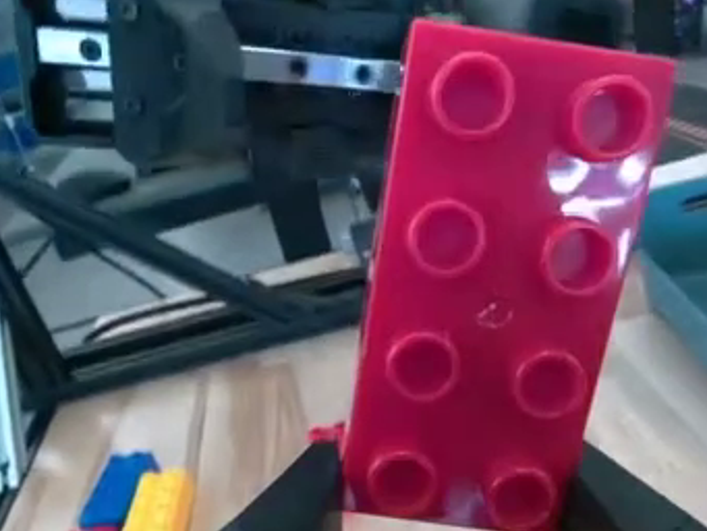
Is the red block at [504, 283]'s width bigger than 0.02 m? Yes.
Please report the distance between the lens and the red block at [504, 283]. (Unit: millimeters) About 87 mm.
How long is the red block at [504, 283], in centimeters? About 6.4 cm.
